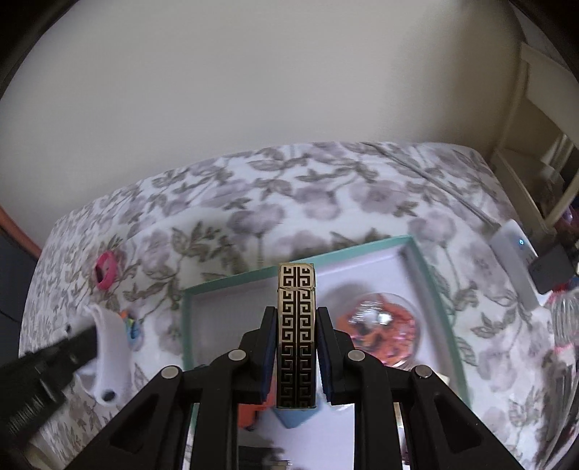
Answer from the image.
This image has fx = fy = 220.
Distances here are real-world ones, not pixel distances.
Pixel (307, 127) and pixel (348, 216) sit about 18.8 centimeters from each other.
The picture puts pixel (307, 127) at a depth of 32.5 centimeters.
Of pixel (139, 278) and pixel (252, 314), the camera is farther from pixel (139, 278).
